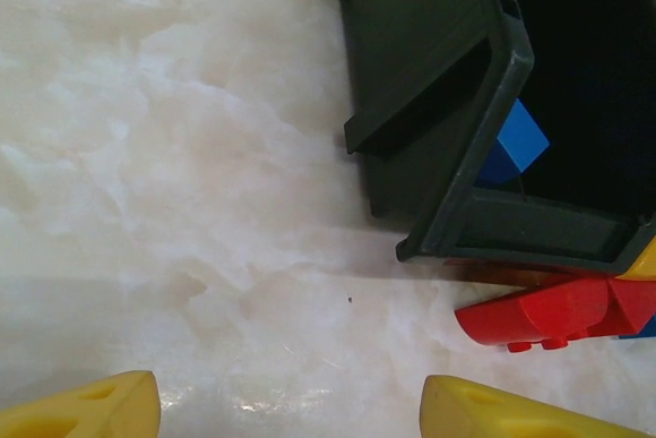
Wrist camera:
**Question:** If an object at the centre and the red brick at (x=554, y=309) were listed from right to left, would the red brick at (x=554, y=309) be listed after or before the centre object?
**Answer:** Before.

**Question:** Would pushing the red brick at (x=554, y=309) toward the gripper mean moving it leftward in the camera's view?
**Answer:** Yes.

